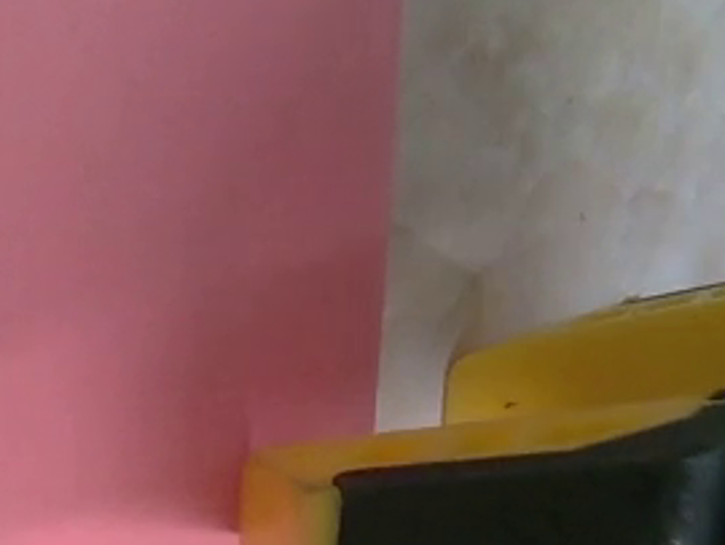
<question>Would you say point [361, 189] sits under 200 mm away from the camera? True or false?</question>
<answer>True</answer>
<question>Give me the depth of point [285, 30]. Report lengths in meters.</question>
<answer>The depth is 0.155 m.</answer>
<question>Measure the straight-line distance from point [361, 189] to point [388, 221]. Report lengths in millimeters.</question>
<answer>~9 mm</answer>
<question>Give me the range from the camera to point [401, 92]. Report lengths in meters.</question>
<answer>Maybe 0.177 m.</answer>
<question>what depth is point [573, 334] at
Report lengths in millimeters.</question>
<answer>I'd estimate 185 mm.</answer>
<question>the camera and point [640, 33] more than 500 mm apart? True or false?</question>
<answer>False</answer>
